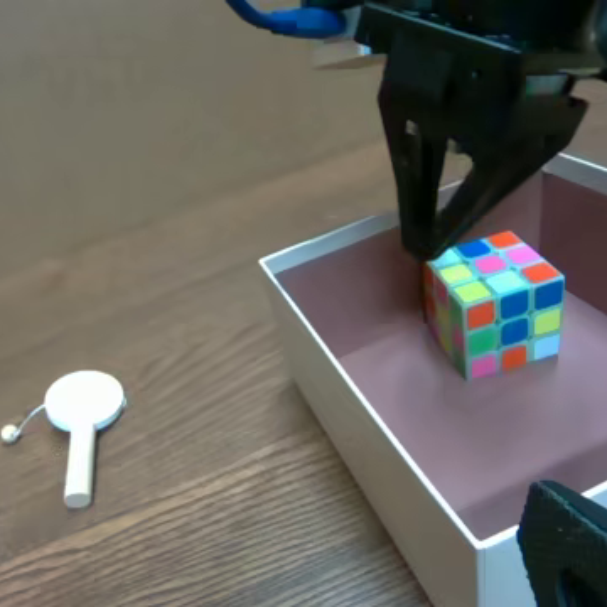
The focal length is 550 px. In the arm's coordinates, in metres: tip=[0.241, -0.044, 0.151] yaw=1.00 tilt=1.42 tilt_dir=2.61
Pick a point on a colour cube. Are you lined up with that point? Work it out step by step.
Colour cube: pixel (494, 287)
Where the gripper would land if lowered vertically: below the picture
Gap right in the picture ≈ 0.103 m
Gap up in the picture ≈ 0.179 m
Picture right, in the arm's axes = (cos(yaw), sin(yaw)) = (cos(1.00), sin(1.00)) = (0.540, 0.841)
Picture up, in the arm's axes = (-sin(yaw), cos(yaw)) = (-0.841, 0.540)
Move = gap right × picture right + gap up × picture up = 0.103 × (0.540, 0.841) + 0.179 × (-0.841, 0.540) = (-0.095, 0.183) m
Target = tip + move = (0.241, -0.044) + (-0.095, 0.183) = (0.146, 0.139) m
Distance to move = √((-0.095)² + 0.183²) = 0.206 m
Lined up (within 0.02 m)? 0.206 ≥ 0.02, so no
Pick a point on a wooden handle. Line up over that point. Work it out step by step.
Wooden handle: pixel (81, 432)
Where the gripper would land if lowered vertically: below the picture
Gap right in the picture ≈ -0.144 m
Gap up in the picture ≈ 0.169 m
Picture right, in the arm's axes = (cos(yaw), sin(yaw)) = (cos(1.00), sin(1.00)) = (0.540, 0.841)
Picture up, in the arm's axes = (-sin(yaw), cos(yaw)) = (-0.841, 0.540)
Move = gap right × picture right + gap up × picture up = -0.144 × (0.540, 0.841) + 0.169 × (-0.841, 0.540) = (-0.220, -0.030) m
Target = tip + move = (0.241, -0.044) + (-0.220, -0.030) = (0.021, -0.074) m
Distance to move = √((-0.220)² + (-0.030)²) = 0.222 m
Lined up already (within 0.02 m)? 0.222 ≥ 0.02, so no
